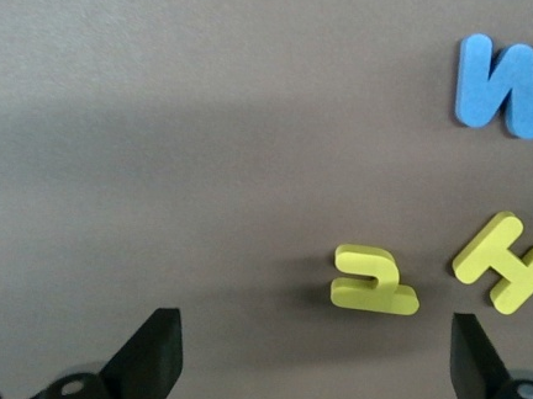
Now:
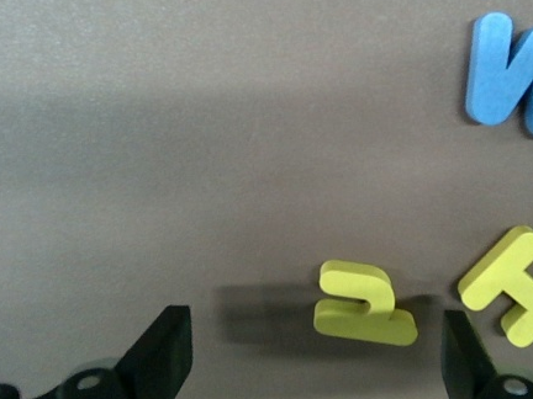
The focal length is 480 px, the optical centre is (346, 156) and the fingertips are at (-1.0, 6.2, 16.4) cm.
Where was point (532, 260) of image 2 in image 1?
[514, 240]
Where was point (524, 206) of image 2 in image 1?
[507, 194]
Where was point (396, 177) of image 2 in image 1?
[398, 173]
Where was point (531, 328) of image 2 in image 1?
[514, 298]
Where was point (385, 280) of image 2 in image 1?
[390, 259]
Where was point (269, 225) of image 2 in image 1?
[291, 215]
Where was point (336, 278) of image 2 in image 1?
[349, 259]
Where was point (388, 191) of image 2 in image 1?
[391, 184]
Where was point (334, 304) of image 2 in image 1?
[347, 281]
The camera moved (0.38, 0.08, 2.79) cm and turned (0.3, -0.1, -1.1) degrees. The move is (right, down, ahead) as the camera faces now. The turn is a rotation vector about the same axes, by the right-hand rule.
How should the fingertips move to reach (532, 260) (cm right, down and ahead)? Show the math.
Match in image 1: (514, 240)
Lens distortion: small
Corrected for the turn = (514, 240) rotated by (-0.3, 0.1, 1.1) degrees = (513, 246)
Parallax in x = 513 - 532 = -19 px
Pixels from centre = 513 - 346 = 167 px
Depth = (focal length × move right - pixels from centre × move ahead) / parallax = (480 × 0.38 - 167 × 2.79) / (-19) = (182.4 - 465.93) / (-19) = -283.53 / (-19) = 14.9 cm
Right of the camera = (x - centre x) × depth / focal length = (532 - 346) × 14.9 / 480 = 5.8 cm
Down from the camera = (y - centre y) × depth / focal length = (260 - 156) × 14.9 / 480 = 3.2 cm
Offset = (right, down, depth) - fingertips = (5.8, 3.2, 14.9) - (-1.0, 6.2, 16.4) = (6.8, -3.0, -1.5) cm
Would the fingertips close on that exact spot? no
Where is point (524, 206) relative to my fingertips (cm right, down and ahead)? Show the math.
Match in image 1: (507, 194)
Lens distortion: small
Corrected for the turn = (507, 194) rotated by (-0.3, 0.1, 1.1) degrees = (507, 200)
Parallax in x = 507 - 524 = -17 px
Pixels from centre = 507 - 346 = 161 px
Depth = (focal length × move right - pixels from centre × move ahead) / parallax = (480 × 0.38 - 161 × 2.79) / (-17) = (182.4 - 449.19) / (-17) = -266.79 / (-17) = 15.7 cm
Right of the camera = (x - centre x) × depth / focal length = (524 - 346) × 15.7 / 480 = 5.8 cm
Down from the camera = (y - centre y) × depth / focal length = (206 - 156) × 15.7 / 480 = 1.6 cm
Offset = (right, down, depth) - fingertips = (5.8, 1.6, 15.7) - (-1.0, 6.2, 16.4) = (6.8, -4.6, -0.7) cm
Would the fingertips close on that exact spot? no
